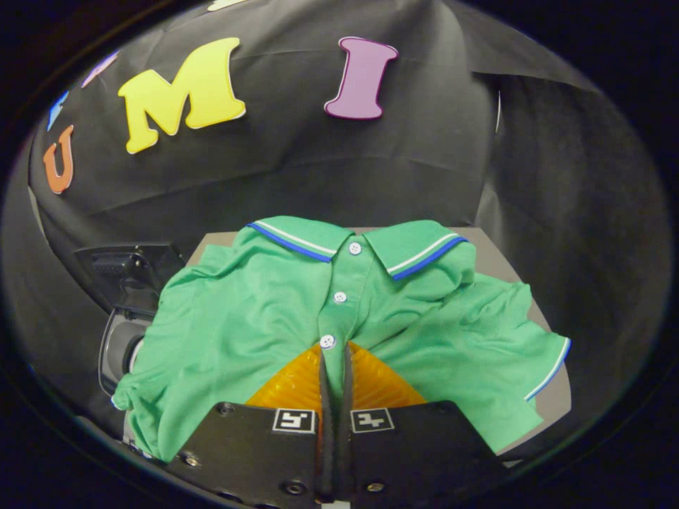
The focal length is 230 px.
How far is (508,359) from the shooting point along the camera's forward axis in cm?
10.5

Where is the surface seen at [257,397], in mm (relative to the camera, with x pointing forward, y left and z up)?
(75, 36, -72)

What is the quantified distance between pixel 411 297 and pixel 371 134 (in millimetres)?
490

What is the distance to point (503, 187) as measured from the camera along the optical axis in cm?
43.2

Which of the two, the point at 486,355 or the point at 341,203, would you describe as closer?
the point at 486,355

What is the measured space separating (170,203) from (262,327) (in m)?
0.621

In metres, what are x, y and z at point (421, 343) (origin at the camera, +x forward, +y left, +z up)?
(0.128, -0.053, -0.065)

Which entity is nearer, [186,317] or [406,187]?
[186,317]

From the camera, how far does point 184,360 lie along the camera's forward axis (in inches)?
4.59

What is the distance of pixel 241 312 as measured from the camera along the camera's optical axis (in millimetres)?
152

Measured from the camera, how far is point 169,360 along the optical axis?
114 mm

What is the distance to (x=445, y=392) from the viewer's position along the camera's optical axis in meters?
0.095

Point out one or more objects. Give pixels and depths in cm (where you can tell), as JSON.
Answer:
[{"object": "green polo shirt", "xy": [247, 319], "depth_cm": 14.8}, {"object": "sleeve", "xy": [537, 353]}, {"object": "grey table", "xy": [498, 261], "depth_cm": 19.7}, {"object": "washing machine", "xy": [124, 331]}]

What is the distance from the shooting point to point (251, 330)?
0.466 ft

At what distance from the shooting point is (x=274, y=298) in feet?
0.520

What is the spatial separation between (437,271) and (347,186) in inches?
19.14

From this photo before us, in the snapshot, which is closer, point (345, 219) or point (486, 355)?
point (486, 355)

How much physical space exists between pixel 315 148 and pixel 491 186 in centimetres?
46.2
